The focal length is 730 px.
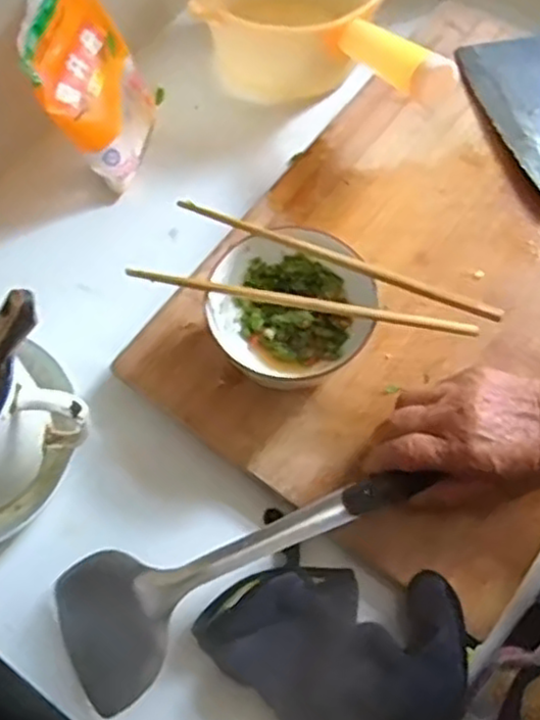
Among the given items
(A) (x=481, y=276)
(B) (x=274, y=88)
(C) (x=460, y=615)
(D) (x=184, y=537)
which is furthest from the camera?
(B) (x=274, y=88)

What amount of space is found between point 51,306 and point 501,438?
0.367 m

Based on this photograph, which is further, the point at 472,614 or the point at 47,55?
the point at 47,55

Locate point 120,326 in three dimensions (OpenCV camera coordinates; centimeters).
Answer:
(-12.0, -2.7, 58.7)

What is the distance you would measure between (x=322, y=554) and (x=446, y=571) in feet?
0.275

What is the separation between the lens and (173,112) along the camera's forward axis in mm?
688

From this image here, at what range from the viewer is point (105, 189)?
0.644m

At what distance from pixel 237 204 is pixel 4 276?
8.16 inches

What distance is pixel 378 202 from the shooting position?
60.7 centimetres

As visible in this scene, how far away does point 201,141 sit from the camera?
0.680 m

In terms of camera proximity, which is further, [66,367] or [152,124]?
[152,124]

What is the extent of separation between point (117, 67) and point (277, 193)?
0.182m

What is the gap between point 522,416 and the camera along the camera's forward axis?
45.4 centimetres

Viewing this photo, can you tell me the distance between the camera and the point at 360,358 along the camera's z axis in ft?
1.802

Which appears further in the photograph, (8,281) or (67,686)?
(8,281)

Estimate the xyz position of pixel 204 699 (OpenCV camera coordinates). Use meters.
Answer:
(-0.043, 0.222, 0.470)

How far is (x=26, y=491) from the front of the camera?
0.516 m

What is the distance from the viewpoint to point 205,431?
526mm

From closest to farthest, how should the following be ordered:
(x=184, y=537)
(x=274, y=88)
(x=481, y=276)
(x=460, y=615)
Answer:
(x=460, y=615) → (x=184, y=537) → (x=481, y=276) → (x=274, y=88)

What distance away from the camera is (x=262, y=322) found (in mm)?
540

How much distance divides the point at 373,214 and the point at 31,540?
36.6 centimetres

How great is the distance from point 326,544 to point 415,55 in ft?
1.216

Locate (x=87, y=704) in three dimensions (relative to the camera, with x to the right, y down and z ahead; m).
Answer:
(-0.119, 0.225, 0.468)
